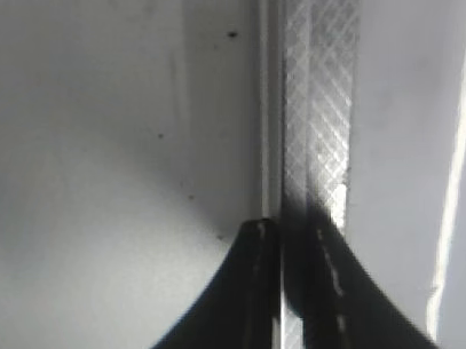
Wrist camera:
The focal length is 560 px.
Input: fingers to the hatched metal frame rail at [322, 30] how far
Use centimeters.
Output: The hatched metal frame rail at [322, 30] sits 5.0 cm from the gripper's fingertips.
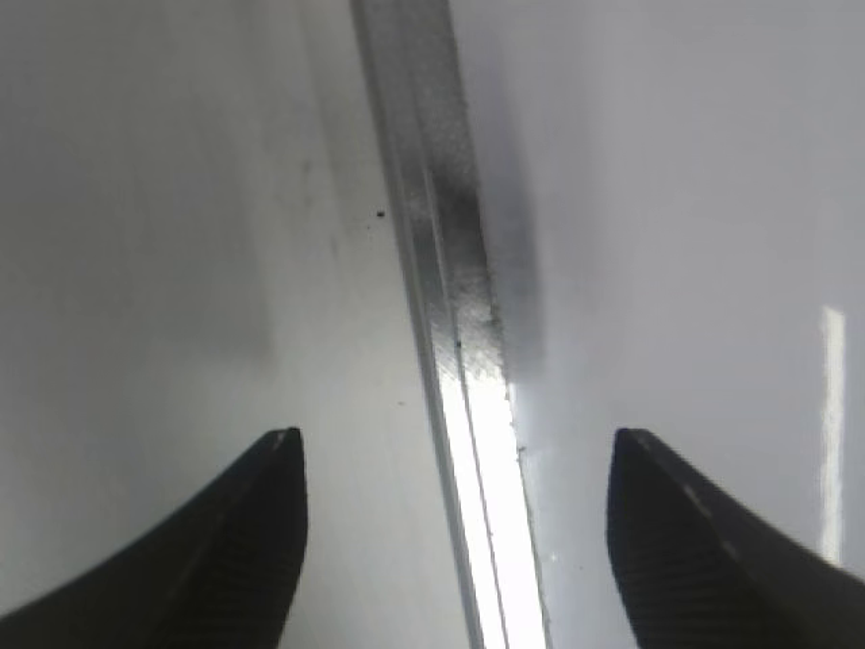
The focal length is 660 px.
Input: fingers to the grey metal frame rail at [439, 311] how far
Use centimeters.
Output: The grey metal frame rail at [439, 311] sits 5.4 cm from the gripper's fingertips.
